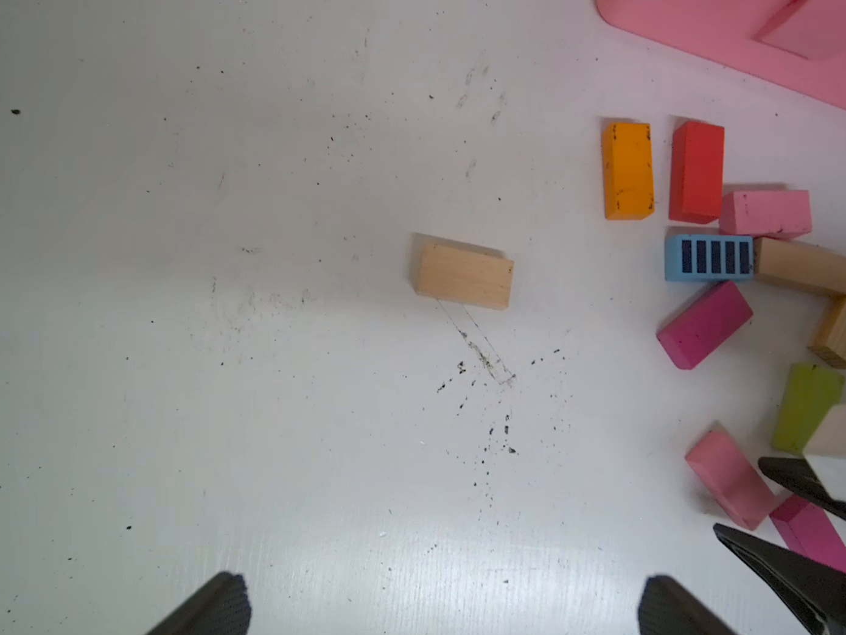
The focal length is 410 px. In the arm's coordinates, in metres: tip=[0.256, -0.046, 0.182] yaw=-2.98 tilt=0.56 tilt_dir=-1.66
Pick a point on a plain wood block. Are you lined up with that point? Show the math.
Plain wood block: pixel (470, 277)
Going straight down, the gripper lands at: (406, 468)
Offset right in the image ≈ 0.039 m
Offset up in the image ≈ 0.112 m
Image right, in the arm's axes = (cos(yaw), sin(yaw)) = (cos(-2.98), sin(-2.98)) = (-0.987, -0.161)
Image up, in the arm's axes = (-sin(yaw), cos(yaw)) = (0.161, -0.987)
Move = offset right · image right + offset up · image up = 0.039 · (-0.987, -0.161) + 0.112 · (0.161, -0.987) = (-0.020, -0.117) m
New position = tip + move = (0.256, -0.046) + (-0.020, -0.117) = (0.236, -0.163) m
Distance to move = √((-0.020)² + (-0.117)²) = 0.119 m
Lined up (within 0.02 m)? 0.119 ≥ 0.02, so no
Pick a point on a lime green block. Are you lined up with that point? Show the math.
Lime green block: pixel (815, 384)
Going straight down, the gripper lands at: (406, 468)
Offset right in the image ≈ 0.284 m
Offset up in the image ≈ 0.049 m
Image right, in the arm's axes = (cos(yaw), sin(yaw)) = (cos(-2.98), sin(-2.98)) = (-0.987, -0.161)
Image up, in the arm's axes = (-sin(yaw), cos(yaw)) = (0.161, -0.987)
Move = offset right · image right + offset up · image up = 0.284 · (-0.987, -0.161) + 0.049 · (0.161, -0.987) = (-0.272, -0.094) m
New position = tip + move = (0.256, -0.046) + (-0.272, -0.094) = (-0.016, -0.140) m
Distance to move = √((-0.272)² + (-0.094)²) = 0.288 m
Lined up (within 0.02 m)? 0.288 ≥ 0.02, so no
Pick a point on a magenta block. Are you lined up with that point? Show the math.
Magenta block: pixel (717, 315)
Going straight down, the gripper lands at: (406, 468)
Offset right in the image ≈ 0.208 m
Offset up in the image ≈ 0.093 m
Image right, in the arm's axes = (cos(yaw), sin(yaw)) = (cos(-2.98), sin(-2.98)) = (-0.987, -0.161)
Image up, in the arm's axes = (-sin(yaw), cos(yaw)) = (0.161, -0.987)
Move = offset right · image right + offset up · image up = 0.208 · (-0.987, -0.161) + 0.093 · (0.161, -0.987) = (-0.190, -0.125) m
New position = tip + move = (0.256, -0.046) + (-0.190, -0.125) = (0.066, -0.171) m
Distance to move = √((-0.190)² + (-0.125)²) = 0.227 m
Lined up (within 0.02 m)? 0.227 ≥ 0.02, so no
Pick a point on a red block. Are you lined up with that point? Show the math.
Red block: pixel (697, 145)
Going straight down, the gripper lands at: (406, 468)
Offset right in the image ≈ 0.196 m
Offset up in the image ≈ 0.201 m
Image right, in the arm's axes = (cos(yaw), sin(yaw)) = (cos(-2.98), sin(-2.98)) = (-0.987, -0.161)
Image up, in the arm's axes = (-sin(yaw), cos(yaw)) = (0.161, -0.987)
Move = offset right · image right + offset up · image up = 0.196 · (-0.987, -0.161) + 0.201 · (0.161, -0.987) = (-0.161, -0.230) m
New position = tip + move = (0.256, -0.046) + (-0.161, -0.230) = (0.095, -0.276) m
Distance to move = √((-0.161)² + (-0.230)²) = 0.281 m
Lined up (within 0.02 m)? 0.281 ≥ 0.02, so no
